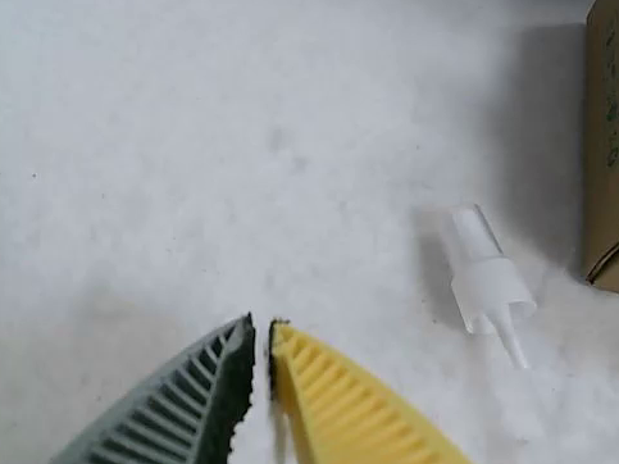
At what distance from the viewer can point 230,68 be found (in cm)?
24.1

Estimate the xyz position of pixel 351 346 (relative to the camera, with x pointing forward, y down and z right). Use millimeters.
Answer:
(187, 37, 14)

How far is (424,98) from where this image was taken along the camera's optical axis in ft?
0.809

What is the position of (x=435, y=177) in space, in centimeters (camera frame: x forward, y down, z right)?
(22.5, -2.1, 4.9)

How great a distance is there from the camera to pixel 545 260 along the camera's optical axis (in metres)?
0.213

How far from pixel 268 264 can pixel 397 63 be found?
116mm

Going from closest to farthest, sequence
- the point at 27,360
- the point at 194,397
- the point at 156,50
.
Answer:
the point at 194,397 → the point at 27,360 → the point at 156,50

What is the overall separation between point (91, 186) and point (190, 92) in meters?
0.057

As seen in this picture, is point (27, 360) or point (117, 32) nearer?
point (27, 360)

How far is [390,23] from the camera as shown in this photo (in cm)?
26.8

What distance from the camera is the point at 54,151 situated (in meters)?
0.210

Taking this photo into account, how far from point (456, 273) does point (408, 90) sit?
88 millimetres

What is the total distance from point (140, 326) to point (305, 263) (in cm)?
5.8

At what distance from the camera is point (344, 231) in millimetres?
208

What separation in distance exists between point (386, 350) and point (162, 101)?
129 millimetres

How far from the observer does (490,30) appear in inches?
10.79

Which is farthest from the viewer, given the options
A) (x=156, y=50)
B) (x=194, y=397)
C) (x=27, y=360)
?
(x=156, y=50)

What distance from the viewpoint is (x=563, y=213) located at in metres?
0.224

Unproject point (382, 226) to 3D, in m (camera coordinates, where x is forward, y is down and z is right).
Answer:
(0.211, -0.002, 0.027)

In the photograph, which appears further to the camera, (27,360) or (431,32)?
(431,32)

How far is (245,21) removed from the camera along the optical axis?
0.257 m

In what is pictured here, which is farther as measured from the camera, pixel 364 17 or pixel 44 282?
pixel 364 17

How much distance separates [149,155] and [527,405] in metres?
0.155
